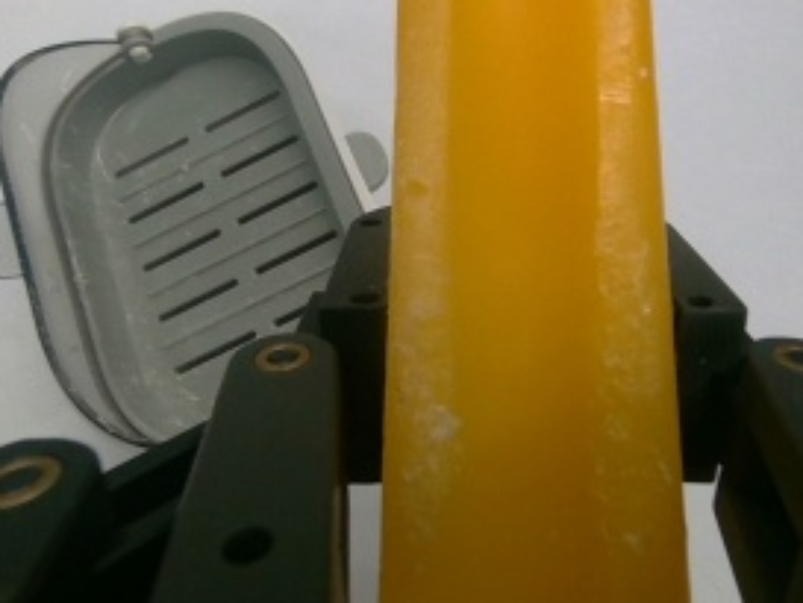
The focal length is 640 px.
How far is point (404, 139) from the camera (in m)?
0.079
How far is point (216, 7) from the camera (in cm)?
24.6
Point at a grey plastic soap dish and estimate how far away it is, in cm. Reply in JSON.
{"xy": [186, 183], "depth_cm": 18.9}
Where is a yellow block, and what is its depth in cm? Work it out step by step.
Location: (530, 472)
Endpoints: (392, 273), (666, 273)
Size in the image = 666 - 392 = 274 px
Physical size: about 3.2 cm
Distance from the camera = focal length * physical size / size in the image = 640 * 3.2 / 274 = 7.5 cm
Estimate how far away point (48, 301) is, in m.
0.161
